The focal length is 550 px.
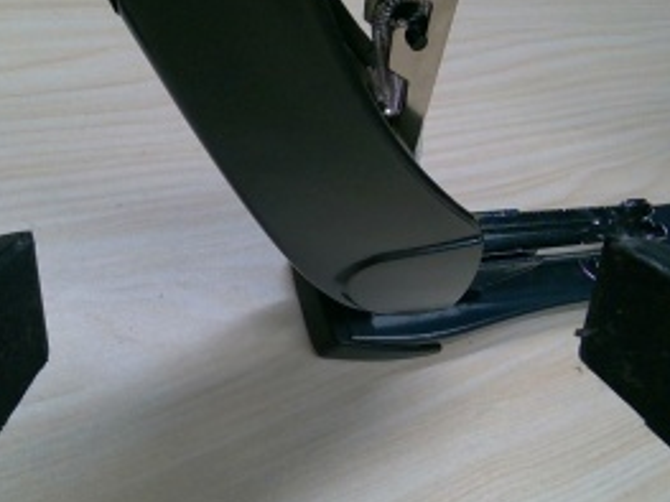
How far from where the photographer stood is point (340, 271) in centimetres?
13.3

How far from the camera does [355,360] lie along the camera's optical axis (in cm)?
20.6

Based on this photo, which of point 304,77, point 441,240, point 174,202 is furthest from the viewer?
point 174,202

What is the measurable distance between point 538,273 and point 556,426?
0.061 metres

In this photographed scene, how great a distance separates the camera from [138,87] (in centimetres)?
23.1

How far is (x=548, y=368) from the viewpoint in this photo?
23.7cm

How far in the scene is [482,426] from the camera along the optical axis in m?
0.213

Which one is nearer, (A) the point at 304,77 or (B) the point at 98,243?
(A) the point at 304,77

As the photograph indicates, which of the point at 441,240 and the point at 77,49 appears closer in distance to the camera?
the point at 441,240

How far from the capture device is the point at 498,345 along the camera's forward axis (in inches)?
9.20

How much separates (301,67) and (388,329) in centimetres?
14.3

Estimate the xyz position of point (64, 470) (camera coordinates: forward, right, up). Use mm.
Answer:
(154, -79, -64)

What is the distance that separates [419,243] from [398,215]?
1.6cm

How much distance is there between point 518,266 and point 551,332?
54 mm

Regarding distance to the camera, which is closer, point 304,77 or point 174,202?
point 304,77

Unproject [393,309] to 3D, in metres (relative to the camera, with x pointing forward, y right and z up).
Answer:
(0.167, 0.017, -0.017)

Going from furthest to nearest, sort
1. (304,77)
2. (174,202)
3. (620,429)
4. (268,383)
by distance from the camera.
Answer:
(620,429) → (174,202) → (268,383) → (304,77)

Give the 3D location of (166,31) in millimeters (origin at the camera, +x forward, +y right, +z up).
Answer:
(65, -20, 27)

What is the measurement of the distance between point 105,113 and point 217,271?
83 millimetres

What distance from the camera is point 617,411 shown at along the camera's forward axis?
0.239 m

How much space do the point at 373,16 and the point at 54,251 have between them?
14.5 centimetres

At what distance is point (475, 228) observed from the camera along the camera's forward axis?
0.126 m

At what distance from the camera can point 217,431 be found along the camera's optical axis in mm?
176
